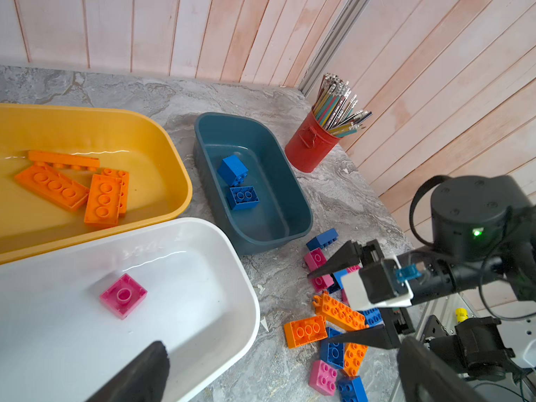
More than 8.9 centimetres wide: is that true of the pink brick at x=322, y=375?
no
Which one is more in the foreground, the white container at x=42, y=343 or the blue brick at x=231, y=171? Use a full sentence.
The white container at x=42, y=343 and the blue brick at x=231, y=171 differ in depth, and the closer of them is the white container.
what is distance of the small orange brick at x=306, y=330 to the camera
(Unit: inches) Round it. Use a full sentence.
The depth of the small orange brick at x=306, y=330 is 14 inches.
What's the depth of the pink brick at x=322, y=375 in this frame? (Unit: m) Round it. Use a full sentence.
The camera is separated from the pink brick at x=322, y=375 by 0.34 metres.
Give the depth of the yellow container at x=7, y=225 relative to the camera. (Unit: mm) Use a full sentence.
The yellow container at x=7, y=225 has a depth from the camera of 247 millimetres.
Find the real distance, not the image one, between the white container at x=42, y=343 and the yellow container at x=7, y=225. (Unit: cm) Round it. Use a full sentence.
The white container at x=42, y=343 and the yellow container at x=7, y=225 are 12 centimetres apart.
